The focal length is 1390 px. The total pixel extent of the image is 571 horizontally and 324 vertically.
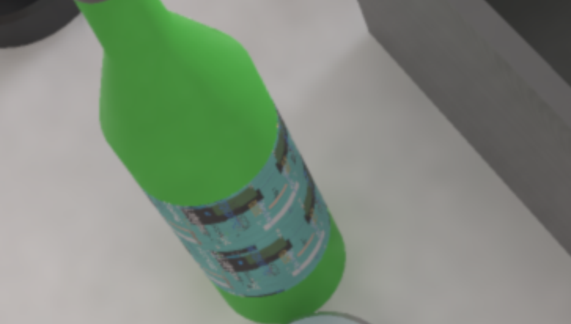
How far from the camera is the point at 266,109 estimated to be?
632 mm

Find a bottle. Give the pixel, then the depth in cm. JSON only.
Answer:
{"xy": [202, 136], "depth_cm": 60.1}

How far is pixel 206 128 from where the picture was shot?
1.970 feet

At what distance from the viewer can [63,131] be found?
2.844 ft

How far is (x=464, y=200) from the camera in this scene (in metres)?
0.78

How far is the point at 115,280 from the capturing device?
2.647ft
